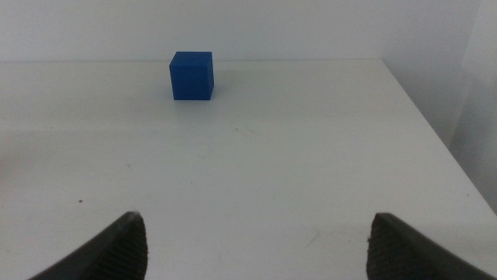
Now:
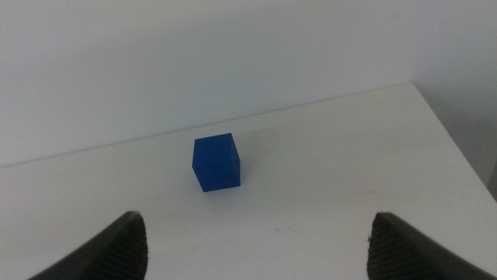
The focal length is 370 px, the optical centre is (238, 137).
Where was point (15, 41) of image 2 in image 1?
out of view
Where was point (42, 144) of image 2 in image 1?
[26, 47]
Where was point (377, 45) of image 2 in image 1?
[355, 14]
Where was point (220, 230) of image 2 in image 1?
[183, 124]
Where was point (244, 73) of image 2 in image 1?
[234, 15]
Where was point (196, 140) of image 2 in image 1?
[177, 53]
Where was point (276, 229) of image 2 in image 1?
[236, 129]
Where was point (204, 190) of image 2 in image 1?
[175, 97]
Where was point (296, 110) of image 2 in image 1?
[273, 63]
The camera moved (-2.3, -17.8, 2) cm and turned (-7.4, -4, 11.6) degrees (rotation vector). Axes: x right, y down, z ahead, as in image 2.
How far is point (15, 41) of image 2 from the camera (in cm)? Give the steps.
Same point in image 1: out of view, so can't triangulate
Depth ≈ 51.6 cm
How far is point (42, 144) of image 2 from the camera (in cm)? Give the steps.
Same point in image 1: (26, 47)
Lens distortion: small
Without the rotation = (26, 47) rotated by (7.4, 4, -11.6) degrees = (35, 42)
Shift in y = 42 - 144 = -102 px
Pixels from centre = 42 - 137 = -95 px
Depth = (focal length · move down - pixels from centre · move ahead) / shift = (370 · (-17.8) - (-95) · 2) / (-102) = (-6586 - (-190)) / (-102) = -6396 / (-102) = 62.7 cm
